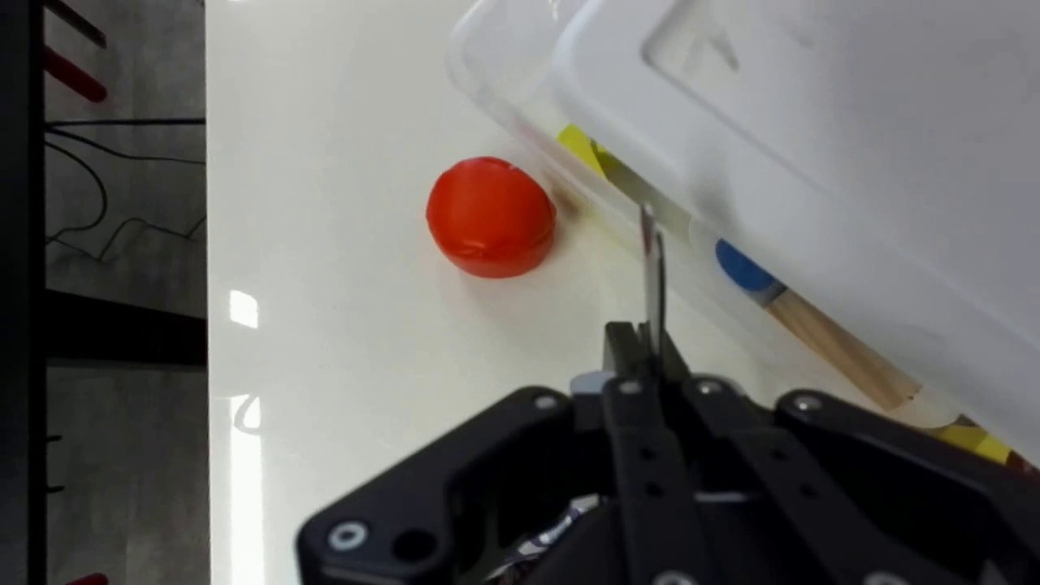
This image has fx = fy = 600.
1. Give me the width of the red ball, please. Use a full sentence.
The width of the red ball is 6.1 centimetres.
